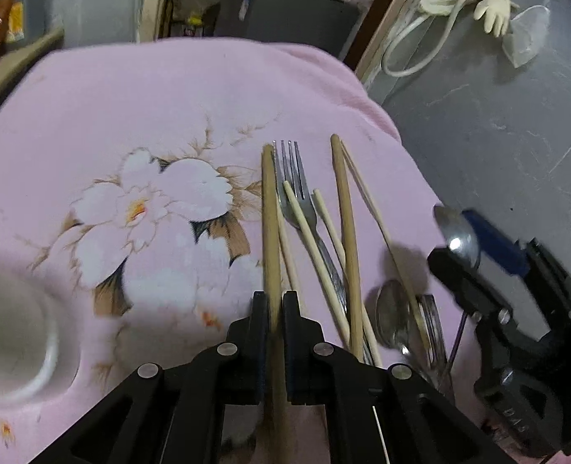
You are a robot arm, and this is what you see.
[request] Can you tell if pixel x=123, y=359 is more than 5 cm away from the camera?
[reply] Yes.
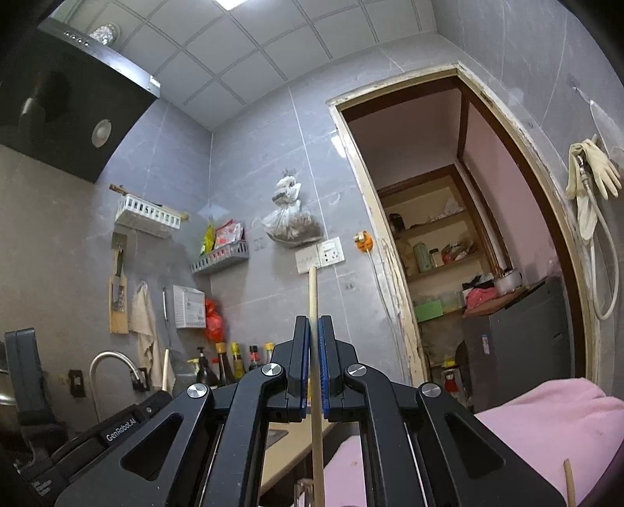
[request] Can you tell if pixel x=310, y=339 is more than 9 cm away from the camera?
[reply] Yes.
